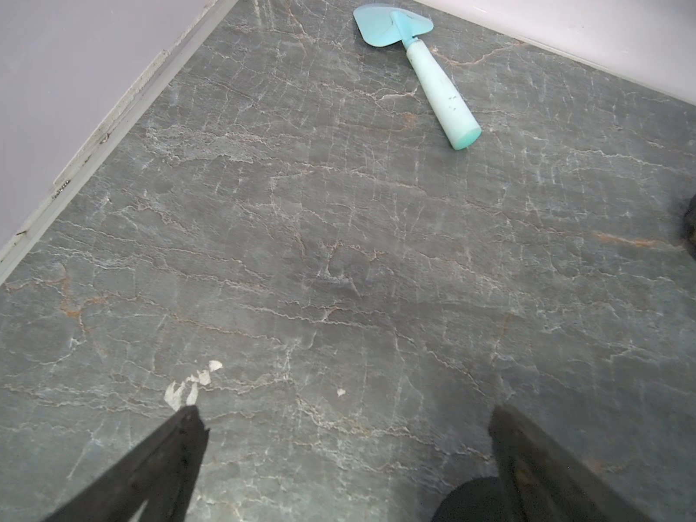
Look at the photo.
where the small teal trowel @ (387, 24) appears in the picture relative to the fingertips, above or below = above
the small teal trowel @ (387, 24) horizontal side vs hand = right
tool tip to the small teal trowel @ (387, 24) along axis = 28.5 cm
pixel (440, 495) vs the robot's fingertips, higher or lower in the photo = lower
